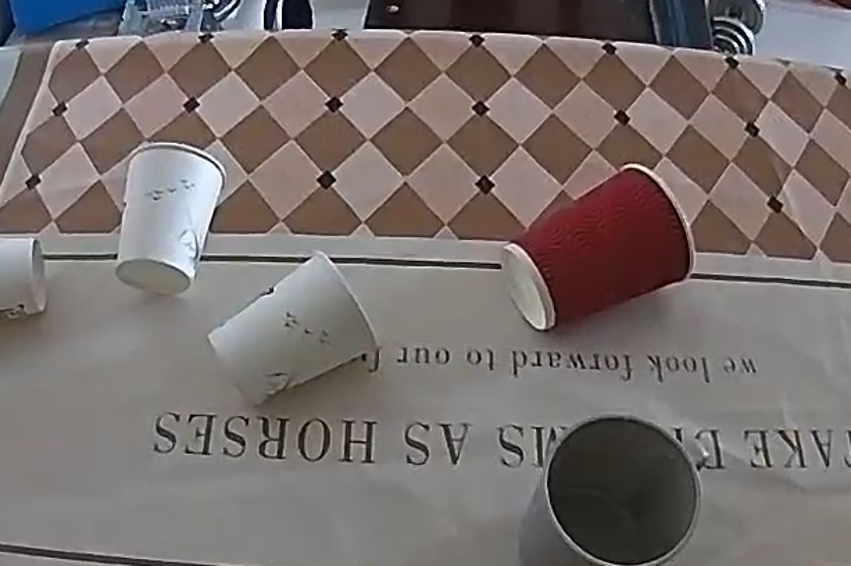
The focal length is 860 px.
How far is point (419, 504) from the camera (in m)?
0.52
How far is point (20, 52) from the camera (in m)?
0.76
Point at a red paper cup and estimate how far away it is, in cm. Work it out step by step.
Location: (603, 249)
Edges: (570, 201), (621, 303)
Size in pixels = sqrt((621 - 570)**2 + (303 - 201)**2) = 114 px
Physical size ~ 7.6 cm
Distance = focal length * physical size / size in pixels = 860 * 7.6 / 114 = 57.3 cm
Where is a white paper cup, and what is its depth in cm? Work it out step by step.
Location: (303, 329)
Edges: (230, 378), (354, 296)
Size in pixels = sqrt((354 - 230)**2 + (378 - 296)**2) = 149 px
Physical size ~ 9.1 cm
Distance = focal length * physical size / size in pixels = 860 * 9.1 / 149 = 52.5 cm
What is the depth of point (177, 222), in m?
0.58
